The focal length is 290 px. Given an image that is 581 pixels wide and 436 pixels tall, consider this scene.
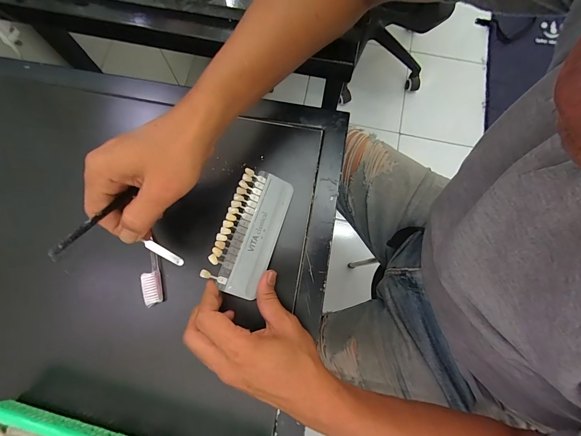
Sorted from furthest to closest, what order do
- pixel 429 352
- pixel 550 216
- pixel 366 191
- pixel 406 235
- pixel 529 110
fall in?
1. pixel 366 191
2. pixel 406 235
3. pixel 429 352
4. pixel 529 110
5. pixel 550 216

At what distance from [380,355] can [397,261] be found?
15.2 cm

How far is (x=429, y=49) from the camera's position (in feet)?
4.243

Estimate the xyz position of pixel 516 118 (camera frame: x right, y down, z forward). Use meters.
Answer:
(0.206, -0.091, 0.261)

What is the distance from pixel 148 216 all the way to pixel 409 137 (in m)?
1.161

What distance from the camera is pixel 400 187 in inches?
20.52

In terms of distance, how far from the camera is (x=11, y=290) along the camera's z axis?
45.6 cm

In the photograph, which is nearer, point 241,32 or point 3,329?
point 241,32

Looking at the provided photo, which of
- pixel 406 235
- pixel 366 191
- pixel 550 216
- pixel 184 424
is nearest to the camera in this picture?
pixel 550 216

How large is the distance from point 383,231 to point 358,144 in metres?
0.180

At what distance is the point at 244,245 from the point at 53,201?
381 mm

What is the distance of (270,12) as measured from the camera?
10.06 inches

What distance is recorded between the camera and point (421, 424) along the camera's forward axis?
0.905 ft

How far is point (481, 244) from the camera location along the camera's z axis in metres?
0.290

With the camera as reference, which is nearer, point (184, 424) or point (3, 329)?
point (184, 424)

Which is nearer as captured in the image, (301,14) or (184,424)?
(301,14)

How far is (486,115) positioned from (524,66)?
217 millimetres

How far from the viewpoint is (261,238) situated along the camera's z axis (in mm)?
335

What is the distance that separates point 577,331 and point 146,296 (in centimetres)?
38.3

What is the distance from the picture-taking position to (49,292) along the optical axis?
1.572 ft

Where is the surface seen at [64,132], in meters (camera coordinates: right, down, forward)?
(-0.358, -0.135, 0.456)

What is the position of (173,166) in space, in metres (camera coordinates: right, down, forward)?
(-0.097, -0.043, 0.237)

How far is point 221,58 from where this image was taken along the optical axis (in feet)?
0.819
